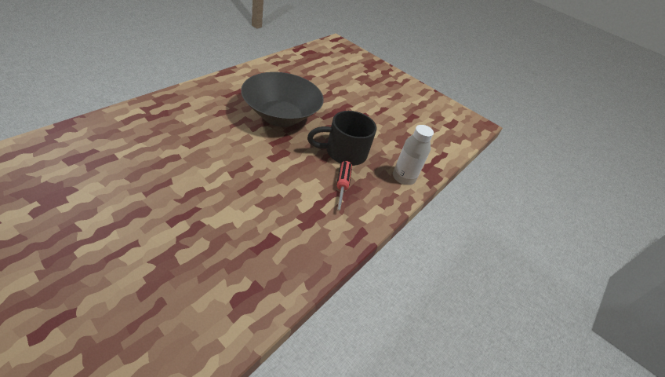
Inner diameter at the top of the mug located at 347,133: 7.3 cm
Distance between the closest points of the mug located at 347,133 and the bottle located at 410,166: 5.4 cm
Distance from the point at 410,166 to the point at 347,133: 14.8 cm
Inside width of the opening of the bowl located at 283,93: 15.1 cm
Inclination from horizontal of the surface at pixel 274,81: 51 degrees
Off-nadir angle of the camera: 46 degrees
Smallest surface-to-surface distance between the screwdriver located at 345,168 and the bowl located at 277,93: 10.6 cm
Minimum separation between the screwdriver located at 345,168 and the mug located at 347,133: 1.0 cm
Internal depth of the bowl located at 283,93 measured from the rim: 4.3 cm
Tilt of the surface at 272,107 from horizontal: 0 degrees
